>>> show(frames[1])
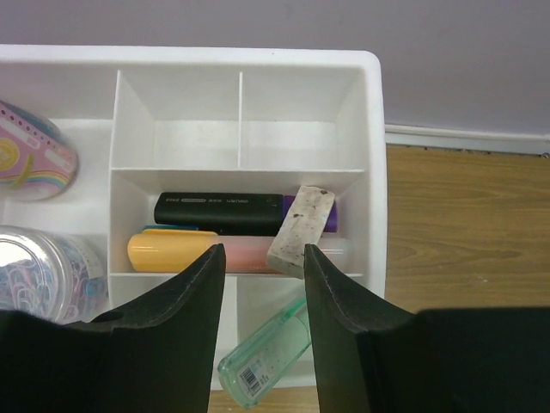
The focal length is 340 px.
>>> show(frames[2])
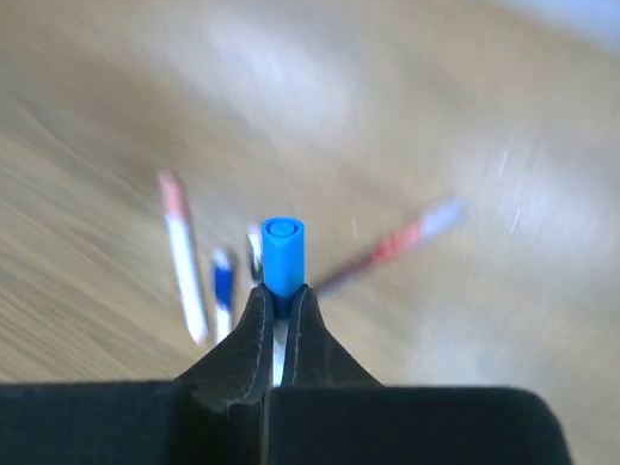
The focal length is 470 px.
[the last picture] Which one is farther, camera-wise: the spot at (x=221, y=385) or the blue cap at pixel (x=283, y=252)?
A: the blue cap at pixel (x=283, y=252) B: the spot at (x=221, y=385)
A
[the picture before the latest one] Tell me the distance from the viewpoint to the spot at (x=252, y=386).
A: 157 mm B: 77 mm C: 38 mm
A
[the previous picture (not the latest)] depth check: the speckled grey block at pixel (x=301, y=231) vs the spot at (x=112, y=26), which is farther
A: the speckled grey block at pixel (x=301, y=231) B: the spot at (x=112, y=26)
B
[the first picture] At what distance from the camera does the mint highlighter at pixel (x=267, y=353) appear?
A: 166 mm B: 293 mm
A
